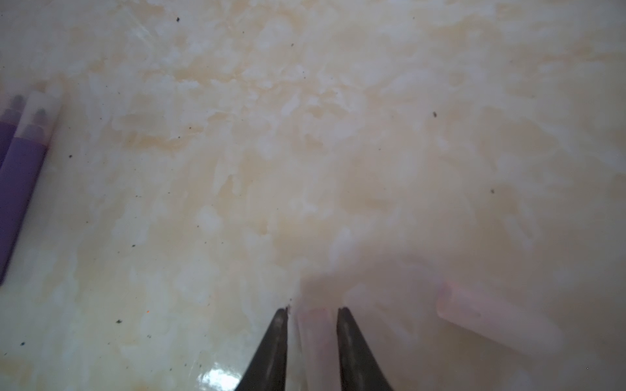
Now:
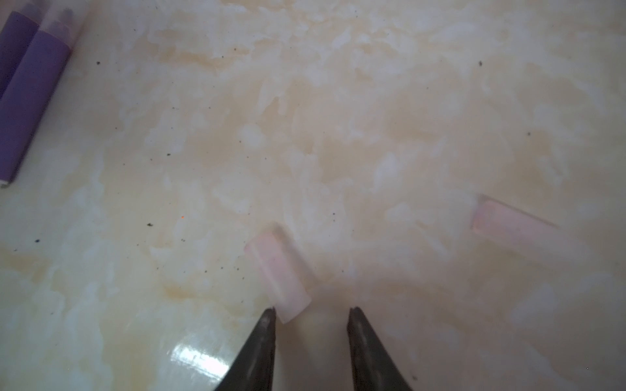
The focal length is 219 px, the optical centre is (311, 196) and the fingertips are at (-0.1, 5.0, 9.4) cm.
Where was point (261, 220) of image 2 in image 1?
[220, 311]
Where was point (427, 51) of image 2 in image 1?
[377, 107]
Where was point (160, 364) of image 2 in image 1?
out of view
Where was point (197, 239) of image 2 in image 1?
[162, 334]
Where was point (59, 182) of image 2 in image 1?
[40, 282]
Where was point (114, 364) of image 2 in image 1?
out of view
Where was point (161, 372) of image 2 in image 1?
out of view
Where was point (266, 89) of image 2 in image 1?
[220, 167]
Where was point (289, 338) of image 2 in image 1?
out of view
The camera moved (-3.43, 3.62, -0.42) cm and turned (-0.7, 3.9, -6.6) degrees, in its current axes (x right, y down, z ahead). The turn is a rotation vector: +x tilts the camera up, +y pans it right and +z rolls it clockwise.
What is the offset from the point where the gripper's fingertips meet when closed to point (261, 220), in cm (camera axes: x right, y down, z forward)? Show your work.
Match in image 1: (220, 311)
Lens distortion: small
With the camera's turn undone = (220, 311) rotated by (0.7, -3.9, 6.6) degrees = (190, 299)
Parallax in y = 299 - 220 = 79 px
Pixels from centre = 299 - 196 = 103 px
Depth = (focal length · move down - pixels from centre · move ahead) / parallax = (219 · 3.62 - 103 · (-0.42)) / 79 = (792.78 - (-43.26)) / 79 = 836.04 / 79 = 10.6 cm
Right of the camera = (x - centre x) · depth / focal length = (261 - 311) · 10.6 / 219 = -2.4 cm
Down from the camera = (y - centre y) · depth / focal length = (220 - 196) · 10.6 / 219 = 1.2 cm
From the fingertips = (right, down, depth) - fingertips = (-2.4, 1.2, 10.6) - (-0.1, 5.0, 9.4) = (-2.3, -3.8, 1.2) cm
Is that point where the fingertips would close? no
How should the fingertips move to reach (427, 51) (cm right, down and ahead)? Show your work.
Match in image 1: (377, 107)
Lens distortion: small
With the camera's turn undone = (377, 107) rotated by (0.7, -3.9, 6.6) degrees = (371, 113)
Parallax in y = 113 - 51 = 62 px
Pixels from centre = 113 - 196 = -83 px
Depth = (focal length · move down - pixels from centre · move ahead) / parallax = (219 · 3.62 - (-83) · (-0.42)) / 62 = (792.78 - 34.86) / 62 = 757.92 / 62 = 12.2 cm
Right of the camera ≈ 6.5 cm
Down from the camera ≈ -7.6 cm
From the fingertips = (right, down, depth) - fingertips = (6.5, -7.6, 12.2) - (-0.1, 5.0, 9.4) = (6.6, -12.6, 2.8) cm
Is that point where the fingertips would close? no
